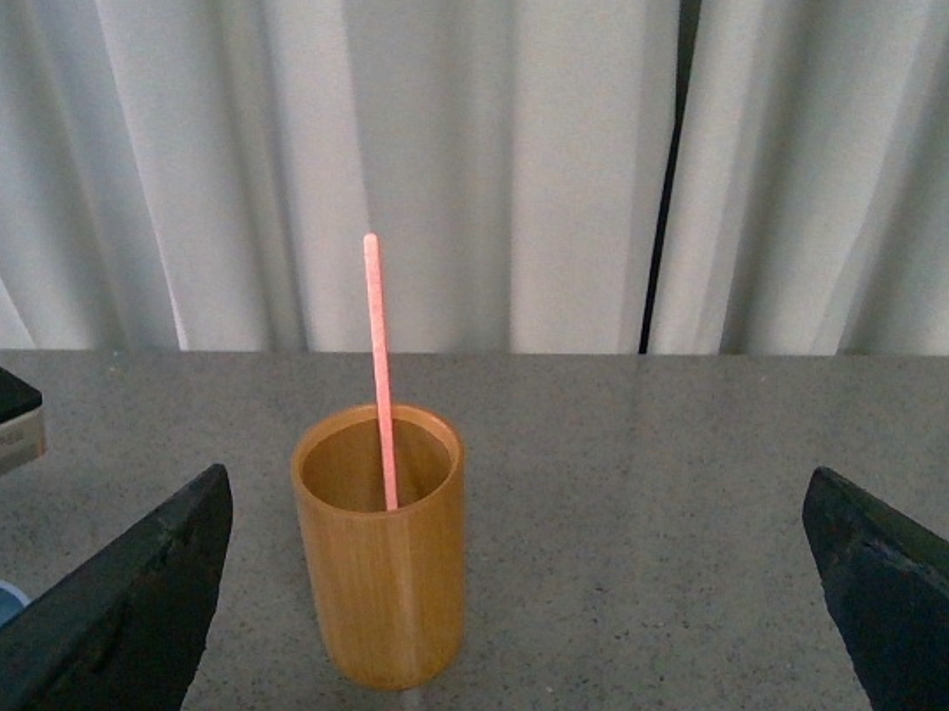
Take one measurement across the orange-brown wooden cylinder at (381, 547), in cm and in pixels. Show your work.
Actual size ~ 7.6 cm
Edges: (305, 547), (463, 547)
Size in the image = 463 - 305 = 158 px
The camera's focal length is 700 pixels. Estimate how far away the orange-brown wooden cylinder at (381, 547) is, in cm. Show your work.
Distance = focal length * actual size / size in the image = 700 * 7.6 / 158 = 33.7 cm
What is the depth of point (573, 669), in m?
0.370
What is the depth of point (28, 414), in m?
0.269
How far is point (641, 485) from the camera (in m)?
0.493
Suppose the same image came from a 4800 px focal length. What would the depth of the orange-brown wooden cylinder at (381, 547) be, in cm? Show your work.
Distance = focal length * actual size / size in the image = 4800 * 7.6 / 158 = 230.9 cm
